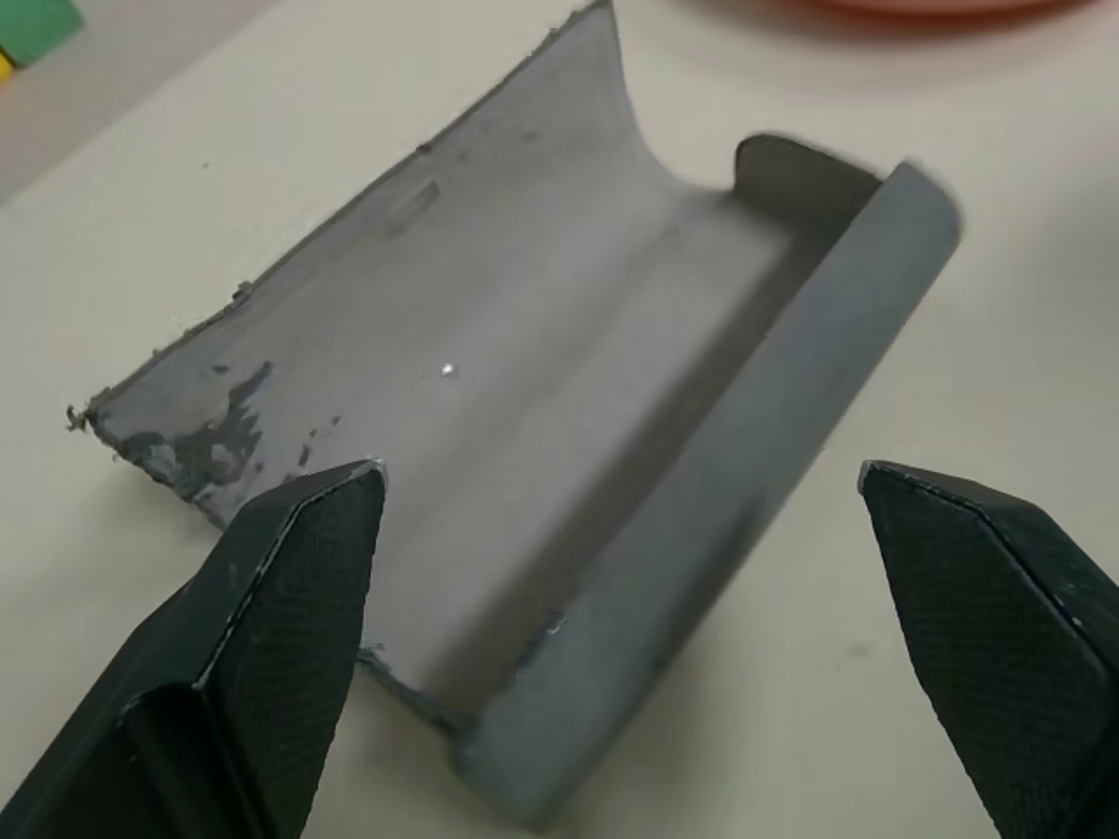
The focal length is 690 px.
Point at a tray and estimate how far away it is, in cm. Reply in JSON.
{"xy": [525, 387], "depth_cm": 16.4}
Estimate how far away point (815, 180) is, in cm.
16.0
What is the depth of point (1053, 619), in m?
0.063
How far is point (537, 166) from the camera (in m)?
0.172
